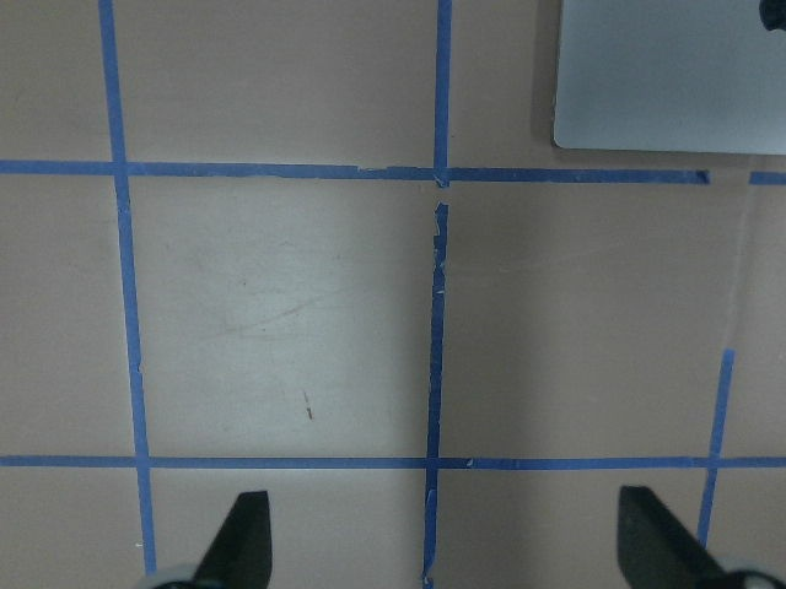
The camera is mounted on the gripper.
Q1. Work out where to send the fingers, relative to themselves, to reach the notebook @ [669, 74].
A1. right by 185 millimeters / up by 190 millimeters / forward by 280 millimeters

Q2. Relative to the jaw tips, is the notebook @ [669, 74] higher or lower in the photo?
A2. higher

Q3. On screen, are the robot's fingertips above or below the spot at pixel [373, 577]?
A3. above

